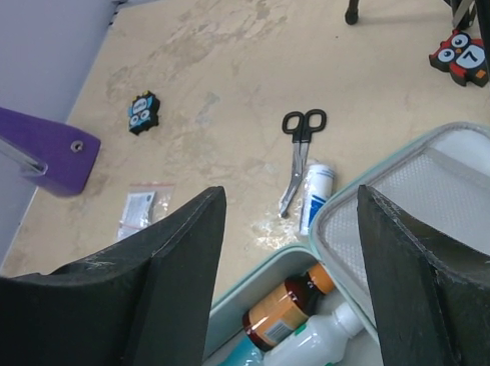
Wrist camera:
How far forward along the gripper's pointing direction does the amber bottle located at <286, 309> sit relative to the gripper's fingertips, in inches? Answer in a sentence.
The remaining forward travel before the fingers are even with the amber bottle located at <286, 309> is 1.6 in.
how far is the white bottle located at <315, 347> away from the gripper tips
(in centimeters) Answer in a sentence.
The white bottle located at <315, 347> sits 26.0 cm from the gripper's fingertips.
